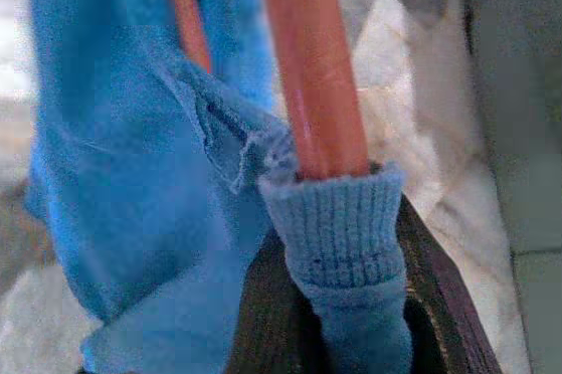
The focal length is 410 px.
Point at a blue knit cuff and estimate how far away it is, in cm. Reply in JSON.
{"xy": [336, 222], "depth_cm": 5.5}
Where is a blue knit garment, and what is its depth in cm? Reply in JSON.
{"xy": [153, 147], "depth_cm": 13.3}
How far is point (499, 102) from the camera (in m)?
0.803
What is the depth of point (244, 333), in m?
0.058
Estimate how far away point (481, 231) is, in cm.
83.8
